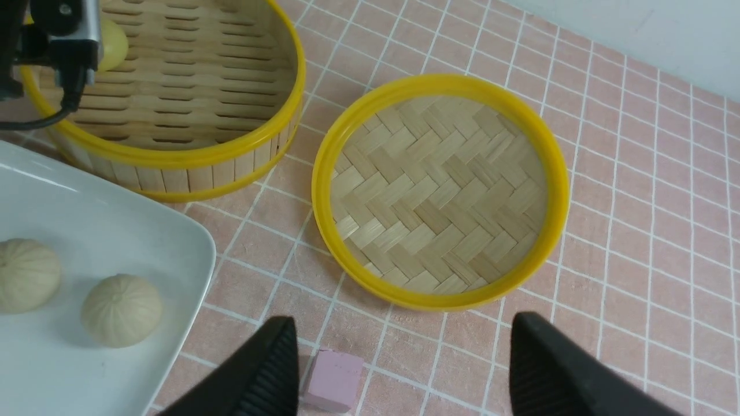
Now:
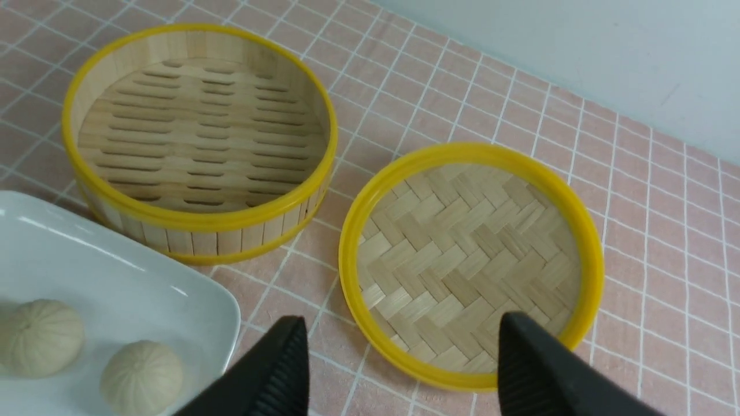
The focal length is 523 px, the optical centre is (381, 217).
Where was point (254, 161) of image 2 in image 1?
[222, 98]
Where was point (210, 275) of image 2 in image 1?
[184, 211]
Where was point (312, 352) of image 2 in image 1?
[288, 281]
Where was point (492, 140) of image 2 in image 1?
[466, 71]
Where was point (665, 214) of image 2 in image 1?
[636, 140]
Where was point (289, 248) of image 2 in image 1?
[262, 184]
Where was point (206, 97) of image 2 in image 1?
[169, 33]
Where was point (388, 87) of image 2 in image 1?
[359, 18]
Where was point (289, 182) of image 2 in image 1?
[259, 118]
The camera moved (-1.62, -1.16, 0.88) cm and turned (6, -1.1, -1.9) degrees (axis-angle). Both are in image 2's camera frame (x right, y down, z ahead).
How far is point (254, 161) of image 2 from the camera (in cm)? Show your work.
In image 1: (222, 98)
Lens distortion: small
With the camera's turn undone = (222, 98) rotated by (-6, 1.1, 1.9) degrees = (239, 150)
Parallax in x = 239 − 254 = -15 px
Pixels from centre = 239 − 381 = -142 px
Depth = (focal length × move right − pixels from centre × move ahead) / parallax = (523 × (-1.62) − (-142) × 0.88) / (-15) = (-847.26 − (-124.96)) / (-15) = -722.3 / (-15) = 48.2 cm
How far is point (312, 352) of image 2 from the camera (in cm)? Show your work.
In image 1: (288, 281)
Lens distortion: small
With the camera's turn undone = (288, 281) rotated by (-6, 1.1, 1.9) degrees = (294, 334)
Parallax in x = 294 − 312 = -18 px
Pixels from centre = 294 − 381 = -87 px
Depth = (focal length × move right − pixels from centre × move ahead) / parallax = (523 × (-1.62) − (-87) × 0.88) / (-18) = (-847.26 − (-76.56)) / (-18) = -770.7 / (-18) = 42.8 cm
